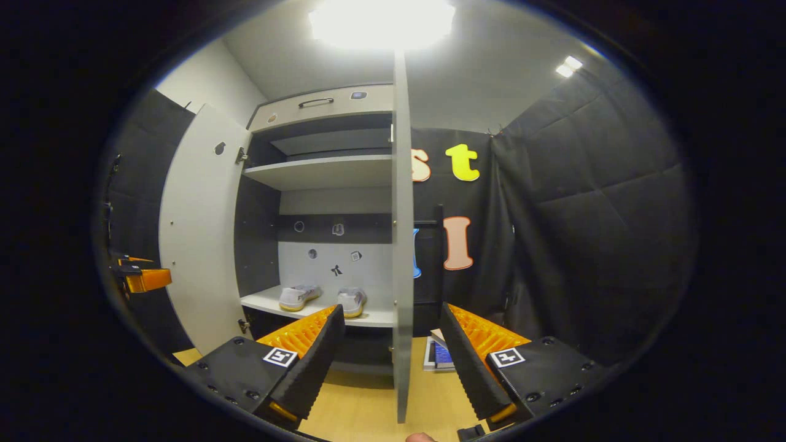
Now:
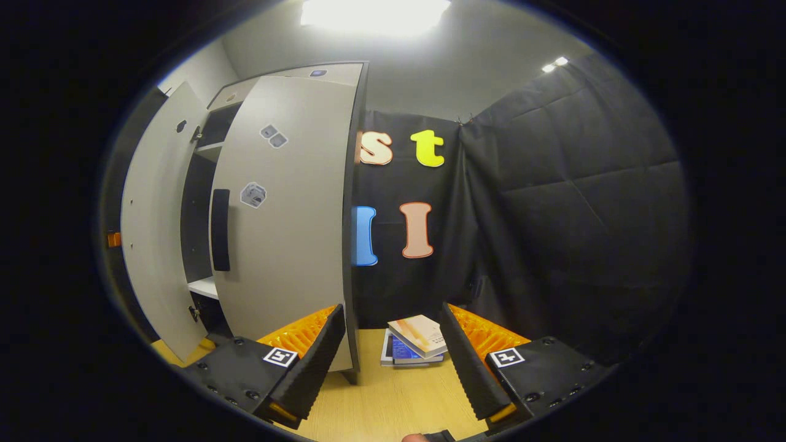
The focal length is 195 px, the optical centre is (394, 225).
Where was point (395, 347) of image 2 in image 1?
[437, 353]
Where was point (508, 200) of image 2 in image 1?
[542, 211]
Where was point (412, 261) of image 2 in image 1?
[454, 273]
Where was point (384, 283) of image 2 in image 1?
[428, 294]
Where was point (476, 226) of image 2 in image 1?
[513, 237]
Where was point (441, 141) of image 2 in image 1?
[474, 155]
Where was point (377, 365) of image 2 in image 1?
[420, 370]
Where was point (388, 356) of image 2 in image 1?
[430, 361]
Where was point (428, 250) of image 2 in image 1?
[468, 262]
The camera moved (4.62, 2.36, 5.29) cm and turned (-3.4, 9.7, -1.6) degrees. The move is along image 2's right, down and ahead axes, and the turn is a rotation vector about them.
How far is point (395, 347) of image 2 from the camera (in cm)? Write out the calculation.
Same point in image 1: (437, 353)
Lens distortion: too large to triangulate
Estimated depth ≈ 56.5 cm
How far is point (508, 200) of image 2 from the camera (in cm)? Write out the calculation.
Same point in image 1: (542, 211)
Lens distortion: too large to triangulate
Estimated depth ≈ 74.6 cm
